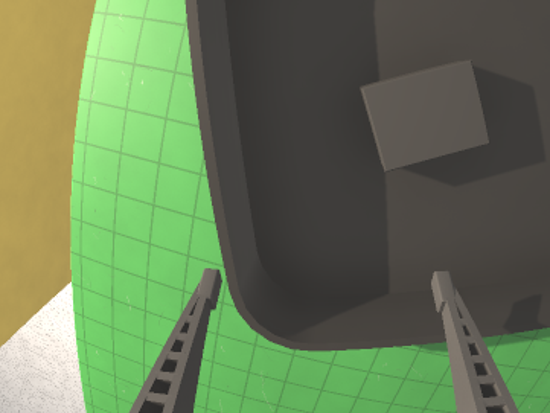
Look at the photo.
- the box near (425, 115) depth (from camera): 200 millimeters
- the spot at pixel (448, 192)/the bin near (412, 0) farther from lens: The spot at pixel (448, 192)
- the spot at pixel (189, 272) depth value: 289 millimeters
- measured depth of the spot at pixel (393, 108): 202 millimeters
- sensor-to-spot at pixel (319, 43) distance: 222 millimeters
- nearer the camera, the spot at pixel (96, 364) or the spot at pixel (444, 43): The spot at pixel (444, 43)
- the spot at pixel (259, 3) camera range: 220 millimeters
